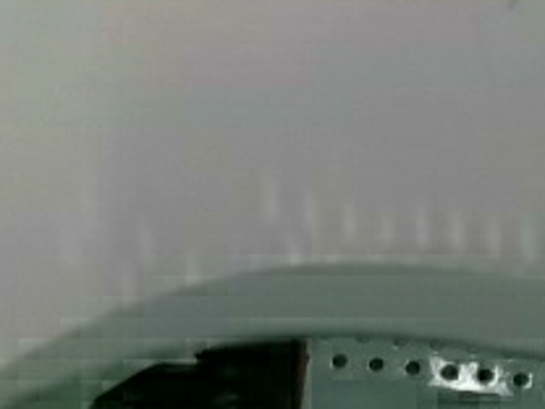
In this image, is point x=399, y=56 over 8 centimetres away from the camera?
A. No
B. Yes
B.
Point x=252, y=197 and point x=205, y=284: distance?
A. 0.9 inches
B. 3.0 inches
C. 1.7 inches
A.
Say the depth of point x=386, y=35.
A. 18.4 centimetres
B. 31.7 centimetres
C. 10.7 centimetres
A.
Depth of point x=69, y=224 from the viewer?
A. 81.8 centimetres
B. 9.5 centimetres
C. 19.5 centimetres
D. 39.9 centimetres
C.
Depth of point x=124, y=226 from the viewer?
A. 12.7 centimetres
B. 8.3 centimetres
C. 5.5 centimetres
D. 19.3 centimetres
D.
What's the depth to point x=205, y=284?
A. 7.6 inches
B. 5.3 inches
A.
